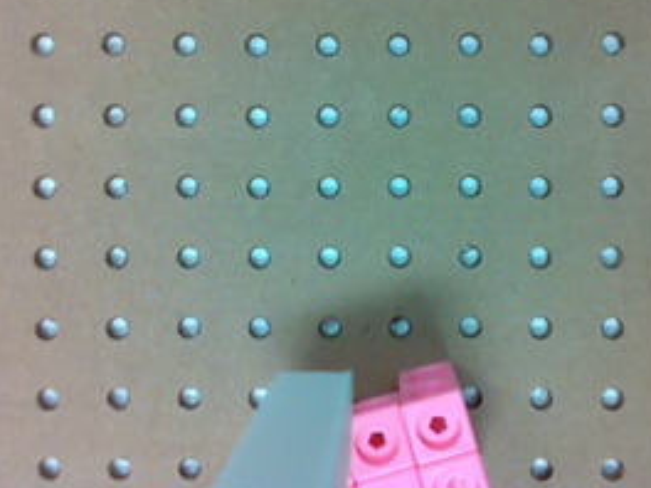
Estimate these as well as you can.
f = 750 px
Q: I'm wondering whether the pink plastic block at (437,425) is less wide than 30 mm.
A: yep
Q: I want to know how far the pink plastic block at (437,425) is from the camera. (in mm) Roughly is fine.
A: 237
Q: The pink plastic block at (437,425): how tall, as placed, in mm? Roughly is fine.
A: 40
